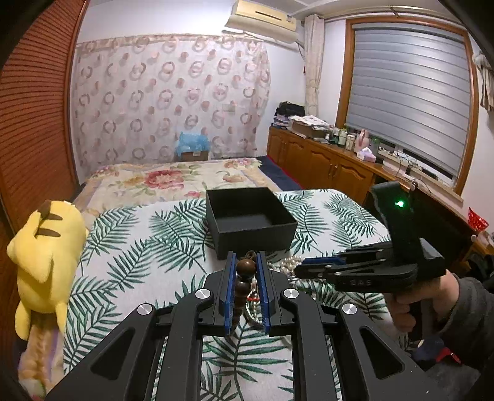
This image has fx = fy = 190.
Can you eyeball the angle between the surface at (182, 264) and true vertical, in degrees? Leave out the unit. 90
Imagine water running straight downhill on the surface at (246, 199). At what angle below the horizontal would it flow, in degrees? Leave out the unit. 78
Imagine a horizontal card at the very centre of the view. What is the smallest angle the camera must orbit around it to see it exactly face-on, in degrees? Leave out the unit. 60
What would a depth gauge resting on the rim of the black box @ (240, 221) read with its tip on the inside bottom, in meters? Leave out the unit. 0.055
